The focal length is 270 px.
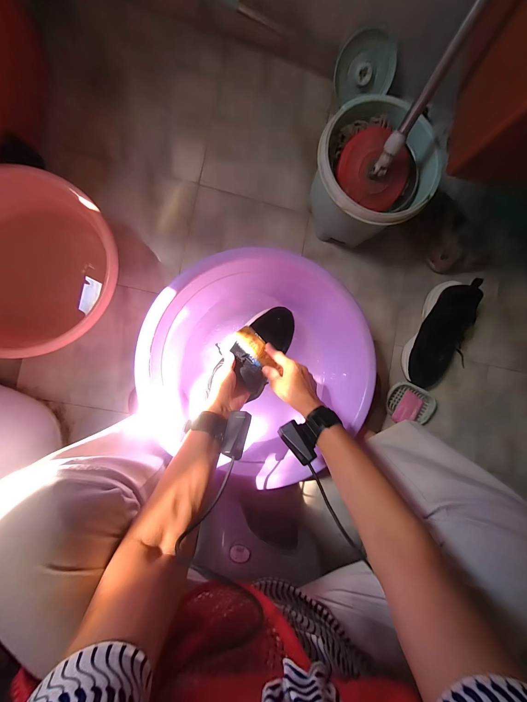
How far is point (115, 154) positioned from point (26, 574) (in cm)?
79.0

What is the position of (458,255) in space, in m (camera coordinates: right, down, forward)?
(0.495, -0.244, 0.690)

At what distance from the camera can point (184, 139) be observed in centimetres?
67.9

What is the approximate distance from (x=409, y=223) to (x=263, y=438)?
0.654 metres

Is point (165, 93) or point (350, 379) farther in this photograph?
point (165, 93)

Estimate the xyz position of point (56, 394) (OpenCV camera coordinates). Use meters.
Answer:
(-0.468, 0.100, 0.615)

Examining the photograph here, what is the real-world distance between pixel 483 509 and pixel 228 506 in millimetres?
493

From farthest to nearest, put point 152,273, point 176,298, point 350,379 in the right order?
point 152,273 > point 350,379 > point 176,298

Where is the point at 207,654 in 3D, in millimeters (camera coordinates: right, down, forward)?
(-57, 311, 279)

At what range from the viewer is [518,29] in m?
0.369

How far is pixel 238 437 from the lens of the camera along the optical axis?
41.0 centimetres

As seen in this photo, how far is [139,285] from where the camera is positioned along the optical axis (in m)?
0.649

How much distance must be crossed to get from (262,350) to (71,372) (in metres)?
0.437

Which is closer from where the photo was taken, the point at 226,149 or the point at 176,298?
the point at 176,298

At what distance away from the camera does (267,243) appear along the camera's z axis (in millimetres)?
710

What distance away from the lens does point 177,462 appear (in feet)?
1.230

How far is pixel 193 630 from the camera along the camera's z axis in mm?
301

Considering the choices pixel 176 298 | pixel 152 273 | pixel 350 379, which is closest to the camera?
pixel 176 298

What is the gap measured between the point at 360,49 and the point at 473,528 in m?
1.012

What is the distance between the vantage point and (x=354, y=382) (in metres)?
0.564

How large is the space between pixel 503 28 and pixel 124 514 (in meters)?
0.825

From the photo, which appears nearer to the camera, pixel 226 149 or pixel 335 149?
pixel 335 149

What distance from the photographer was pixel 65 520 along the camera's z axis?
24.9 cm
